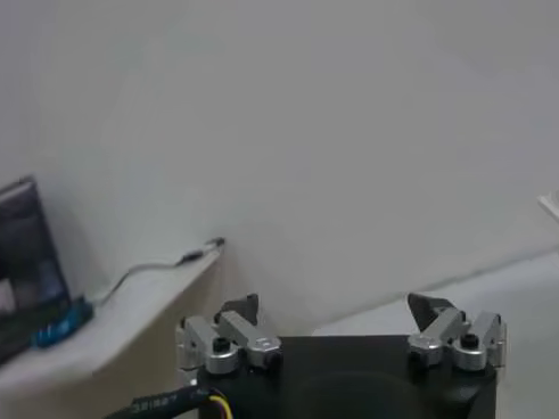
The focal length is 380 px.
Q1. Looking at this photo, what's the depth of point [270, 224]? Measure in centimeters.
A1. roughly 67.5 cm

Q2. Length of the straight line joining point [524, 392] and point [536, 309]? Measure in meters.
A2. roughly 0.150 m

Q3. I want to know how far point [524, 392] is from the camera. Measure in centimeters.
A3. roughly 36.1 cm

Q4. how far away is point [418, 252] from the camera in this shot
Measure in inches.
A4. roughly 24.7 in

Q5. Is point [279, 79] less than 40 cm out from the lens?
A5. no

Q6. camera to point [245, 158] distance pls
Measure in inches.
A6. roughly 26.0 in

